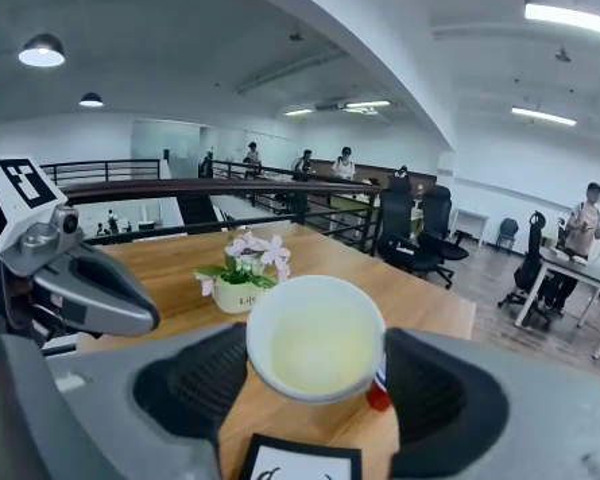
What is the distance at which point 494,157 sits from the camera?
3361 millimetres

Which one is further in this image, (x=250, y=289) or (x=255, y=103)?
(x=255, y=103)

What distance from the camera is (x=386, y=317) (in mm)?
512

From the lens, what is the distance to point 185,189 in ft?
2.81

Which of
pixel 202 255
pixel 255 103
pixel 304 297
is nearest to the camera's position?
pixel 304 297

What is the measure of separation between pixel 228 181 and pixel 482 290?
312.3cm

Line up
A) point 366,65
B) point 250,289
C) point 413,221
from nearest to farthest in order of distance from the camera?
point 250,289, point 366,65, point 413,221

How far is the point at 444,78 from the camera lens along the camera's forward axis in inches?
96.64

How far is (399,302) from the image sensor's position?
580mm

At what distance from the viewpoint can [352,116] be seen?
18.610 ft

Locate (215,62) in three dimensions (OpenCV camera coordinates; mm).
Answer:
(-2086, -4143, 3661)

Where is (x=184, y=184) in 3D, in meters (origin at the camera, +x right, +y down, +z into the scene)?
(-0.536, -0.250, 0.852)

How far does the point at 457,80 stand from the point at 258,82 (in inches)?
189.09

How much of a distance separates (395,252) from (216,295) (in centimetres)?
182.1

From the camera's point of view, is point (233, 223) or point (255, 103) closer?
point (233, 223)

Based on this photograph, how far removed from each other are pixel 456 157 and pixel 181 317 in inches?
235.07

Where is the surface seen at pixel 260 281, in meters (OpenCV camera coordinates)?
(-0.087, 0.091, 0.446)

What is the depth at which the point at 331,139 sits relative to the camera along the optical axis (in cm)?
617.0

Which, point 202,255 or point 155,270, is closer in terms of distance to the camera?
point 155,270

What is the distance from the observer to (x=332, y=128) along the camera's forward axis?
6.08 meters

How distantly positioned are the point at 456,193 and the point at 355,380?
19.173ft

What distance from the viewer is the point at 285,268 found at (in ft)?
1.41

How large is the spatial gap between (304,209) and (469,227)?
16.273 feet
